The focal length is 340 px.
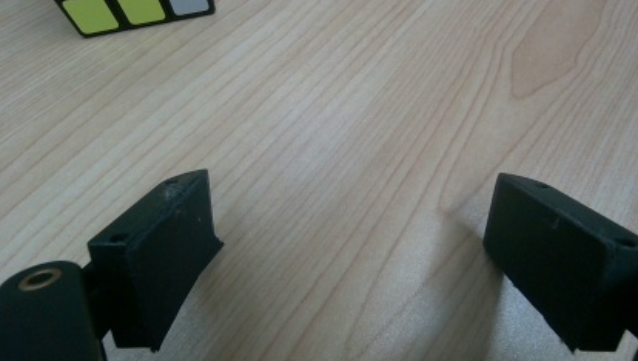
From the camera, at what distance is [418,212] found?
4.08 inches

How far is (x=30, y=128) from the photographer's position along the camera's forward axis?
117 mm

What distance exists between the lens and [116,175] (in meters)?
0.109

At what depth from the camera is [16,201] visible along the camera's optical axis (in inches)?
4.12

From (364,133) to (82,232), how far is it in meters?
0.094

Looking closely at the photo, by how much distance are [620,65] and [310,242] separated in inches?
5.54

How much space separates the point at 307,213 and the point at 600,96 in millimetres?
118

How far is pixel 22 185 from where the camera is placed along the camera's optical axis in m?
0.107

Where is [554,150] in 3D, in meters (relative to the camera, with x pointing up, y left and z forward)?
(0.010, -0.080, 0.114)

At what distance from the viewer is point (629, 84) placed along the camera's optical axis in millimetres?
127

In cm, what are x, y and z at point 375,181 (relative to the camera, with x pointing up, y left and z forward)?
(0.0, -1.8, 10.8)

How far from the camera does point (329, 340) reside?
88mm

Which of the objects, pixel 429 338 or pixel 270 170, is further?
pixel 270 170

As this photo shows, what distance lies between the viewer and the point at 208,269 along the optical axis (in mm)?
96

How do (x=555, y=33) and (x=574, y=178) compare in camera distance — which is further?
(x=555, y=33)

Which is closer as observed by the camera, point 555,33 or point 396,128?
point 396,128

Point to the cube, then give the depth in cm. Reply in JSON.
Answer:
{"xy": [133, 11], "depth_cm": 13.2}

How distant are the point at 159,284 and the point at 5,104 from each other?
0.112 meters
